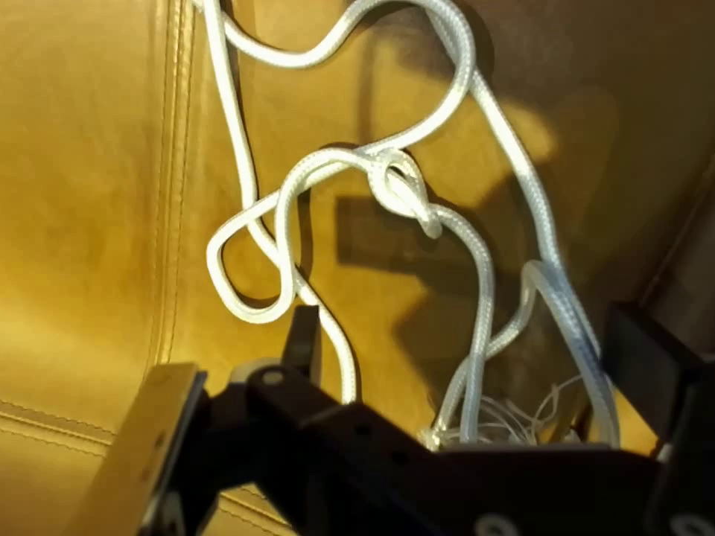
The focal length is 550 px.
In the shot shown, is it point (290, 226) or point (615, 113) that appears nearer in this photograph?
point (615, 113)

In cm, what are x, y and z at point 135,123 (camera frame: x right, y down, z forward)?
(-9.9, -6.5, 24.5)

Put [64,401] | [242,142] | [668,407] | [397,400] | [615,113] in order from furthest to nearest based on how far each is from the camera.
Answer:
[64,401], [397,400], [242,142], [615,113], [668,407]

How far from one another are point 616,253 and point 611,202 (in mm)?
21

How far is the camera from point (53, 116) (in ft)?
0.83

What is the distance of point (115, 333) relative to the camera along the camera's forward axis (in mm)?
287

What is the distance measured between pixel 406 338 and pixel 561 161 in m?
0.10

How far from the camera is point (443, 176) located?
22.2 centimetres

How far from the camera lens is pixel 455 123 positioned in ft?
0.70

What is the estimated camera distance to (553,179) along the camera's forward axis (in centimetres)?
21.1

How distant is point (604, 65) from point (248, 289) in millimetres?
177

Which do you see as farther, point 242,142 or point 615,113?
point 242,142

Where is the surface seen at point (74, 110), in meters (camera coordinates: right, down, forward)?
(-0.128, -0.071, 0.250)

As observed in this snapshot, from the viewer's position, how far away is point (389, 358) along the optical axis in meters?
0.26

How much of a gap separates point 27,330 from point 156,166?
0.410 ft

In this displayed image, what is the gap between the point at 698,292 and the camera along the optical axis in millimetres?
204

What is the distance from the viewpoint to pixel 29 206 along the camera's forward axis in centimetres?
27.2
